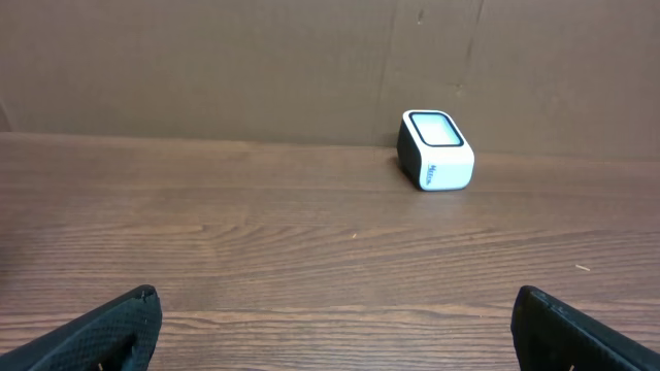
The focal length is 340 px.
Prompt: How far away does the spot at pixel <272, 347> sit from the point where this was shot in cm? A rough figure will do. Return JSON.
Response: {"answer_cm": 26}

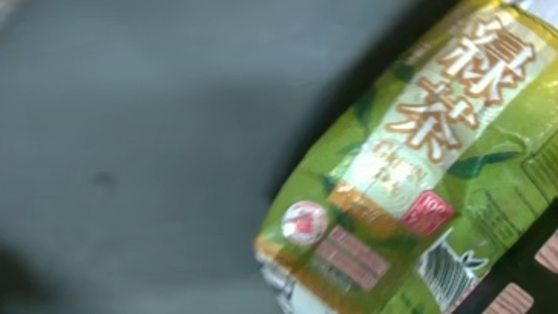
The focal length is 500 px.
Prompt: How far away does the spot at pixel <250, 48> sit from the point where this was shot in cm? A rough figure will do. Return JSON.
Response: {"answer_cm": 18}

